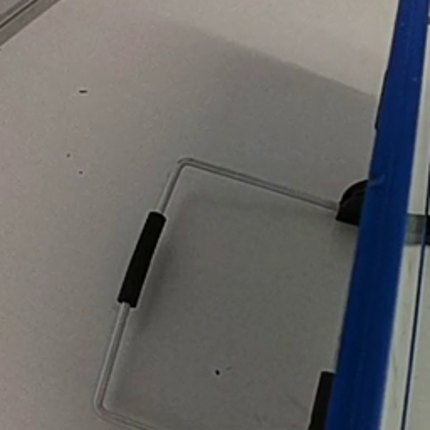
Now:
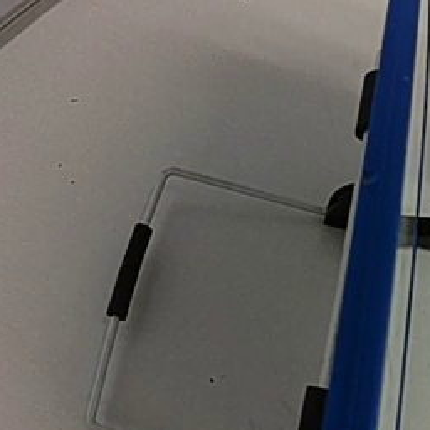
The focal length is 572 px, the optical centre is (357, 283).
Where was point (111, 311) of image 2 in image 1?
[122, 297]
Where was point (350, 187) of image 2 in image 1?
[363, 183]
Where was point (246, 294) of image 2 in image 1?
[253, 288]
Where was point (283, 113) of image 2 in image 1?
[292, 109]
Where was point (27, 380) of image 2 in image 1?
[32, 369]
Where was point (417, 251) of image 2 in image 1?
[425, 249]
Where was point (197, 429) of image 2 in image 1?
[202, 421]
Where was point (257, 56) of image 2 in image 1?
[267, 52]
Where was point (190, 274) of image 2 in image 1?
[198, 266]
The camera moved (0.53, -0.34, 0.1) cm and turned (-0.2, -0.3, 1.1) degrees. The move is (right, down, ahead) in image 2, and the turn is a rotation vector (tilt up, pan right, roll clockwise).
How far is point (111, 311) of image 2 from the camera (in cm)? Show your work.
Match in image 1: (122, 297)
Lens distortion: too large to triangulate
Estimated depth ≈ 28.4 cm
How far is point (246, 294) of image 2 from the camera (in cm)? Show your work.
Match in image 1: (253, 288)
Lens distortion: small
With the camera's turn undone = (253, 288) rotated by (0.2, 0.3, -1.1) degrees = (256, 288)
Disparity in x = 256 - 246 = 10 px
Pixels from centre = 256 - 357 = -101 px
Depth = (focal length * move right - pixels from centre * move ahead) / disparity = (572 * 0.53 - (-101) * 0.1) / 10 = (303.16 - (-10.1)) / 10 = 313.26 / 10 = 31.3 cm
